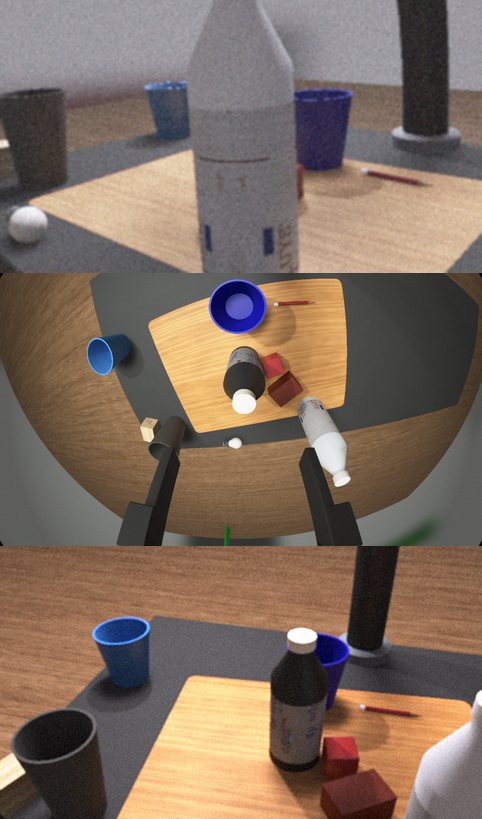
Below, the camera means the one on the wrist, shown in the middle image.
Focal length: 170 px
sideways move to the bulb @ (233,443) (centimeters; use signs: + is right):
-2
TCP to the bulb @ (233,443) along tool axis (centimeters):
23
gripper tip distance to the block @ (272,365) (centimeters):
23
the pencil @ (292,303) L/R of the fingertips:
right
